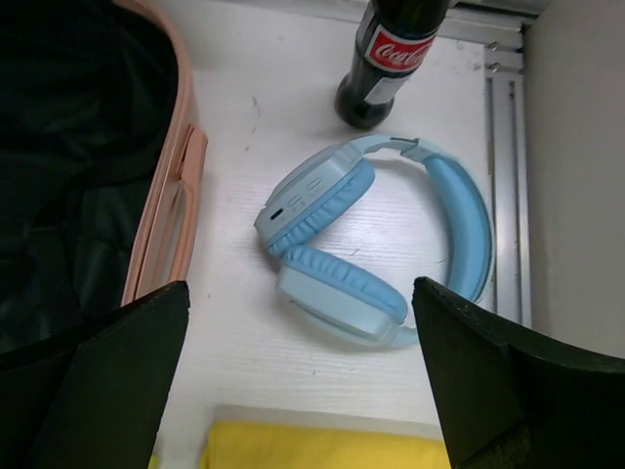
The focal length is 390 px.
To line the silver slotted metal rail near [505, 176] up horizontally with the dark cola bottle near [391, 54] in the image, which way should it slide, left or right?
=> left
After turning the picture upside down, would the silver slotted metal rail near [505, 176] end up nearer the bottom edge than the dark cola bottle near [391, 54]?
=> no
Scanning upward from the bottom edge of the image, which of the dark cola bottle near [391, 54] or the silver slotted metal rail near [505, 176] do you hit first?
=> the silver slotted metal rail
